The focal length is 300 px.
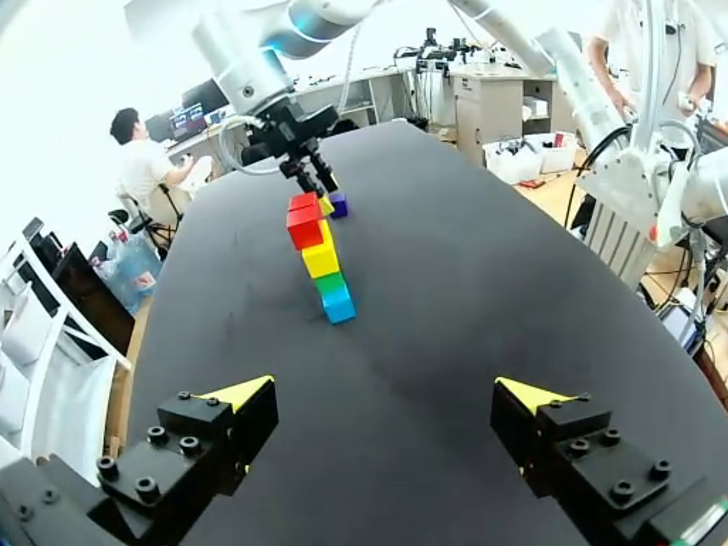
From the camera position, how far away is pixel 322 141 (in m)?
0.840

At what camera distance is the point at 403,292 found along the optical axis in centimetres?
35.4

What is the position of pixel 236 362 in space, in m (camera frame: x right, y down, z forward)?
(-0.153, 0.106, 0.323)

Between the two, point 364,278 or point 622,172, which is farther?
point 622,172

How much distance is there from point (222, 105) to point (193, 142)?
0.608m

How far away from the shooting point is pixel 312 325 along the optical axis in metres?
0.344

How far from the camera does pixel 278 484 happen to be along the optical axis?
218mm

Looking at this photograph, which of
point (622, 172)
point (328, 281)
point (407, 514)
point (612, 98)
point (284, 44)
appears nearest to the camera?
point (407, 514)

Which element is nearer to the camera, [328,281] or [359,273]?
[328,281]

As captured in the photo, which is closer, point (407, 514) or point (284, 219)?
point (407, 514)

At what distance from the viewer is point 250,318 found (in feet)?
1.216

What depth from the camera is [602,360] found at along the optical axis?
0.229 meters

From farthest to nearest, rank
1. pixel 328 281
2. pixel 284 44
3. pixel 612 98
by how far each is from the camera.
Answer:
1. pixel 612 98
2. pixel 284 44
3. pixel 328 281

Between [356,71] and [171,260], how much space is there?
2.684 meters

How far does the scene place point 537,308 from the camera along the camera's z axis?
296 mm

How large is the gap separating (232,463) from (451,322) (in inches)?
10.78

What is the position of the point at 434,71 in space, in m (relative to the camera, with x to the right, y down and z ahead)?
(0.558, -1.670, 2.014)

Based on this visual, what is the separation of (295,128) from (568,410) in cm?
43.4

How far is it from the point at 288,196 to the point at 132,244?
175.5 centimetres

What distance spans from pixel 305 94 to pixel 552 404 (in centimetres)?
309.4

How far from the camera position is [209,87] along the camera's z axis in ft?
7.506

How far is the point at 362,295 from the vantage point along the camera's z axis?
36.4 centimetres

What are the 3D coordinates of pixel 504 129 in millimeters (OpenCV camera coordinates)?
(1041, -1086, 1886)
